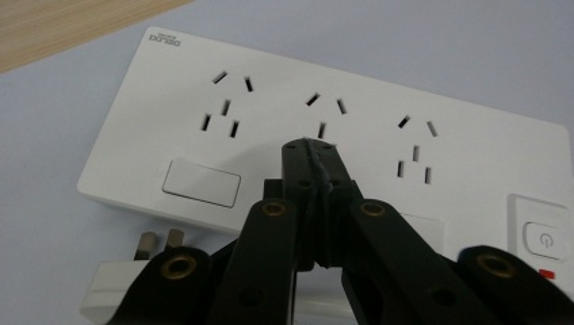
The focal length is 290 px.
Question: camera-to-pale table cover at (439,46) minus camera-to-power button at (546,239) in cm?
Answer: 5.9

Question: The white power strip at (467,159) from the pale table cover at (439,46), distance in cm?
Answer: 8.8

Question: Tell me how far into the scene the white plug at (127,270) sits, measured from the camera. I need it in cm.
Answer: 10.2

